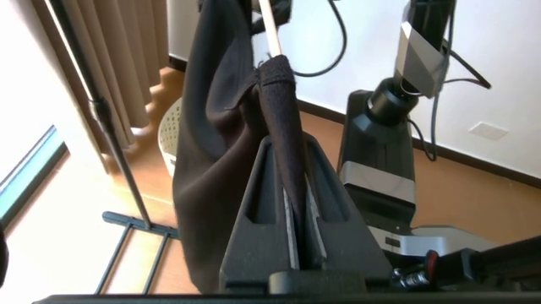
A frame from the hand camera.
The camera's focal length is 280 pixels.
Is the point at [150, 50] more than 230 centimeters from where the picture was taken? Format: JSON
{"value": false}
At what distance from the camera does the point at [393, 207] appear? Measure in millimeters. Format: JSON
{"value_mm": 507}
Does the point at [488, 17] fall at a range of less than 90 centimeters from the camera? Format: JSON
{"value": false}
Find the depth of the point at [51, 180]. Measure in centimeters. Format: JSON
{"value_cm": 122.8}
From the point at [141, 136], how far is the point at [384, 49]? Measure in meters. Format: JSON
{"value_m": 1.337}
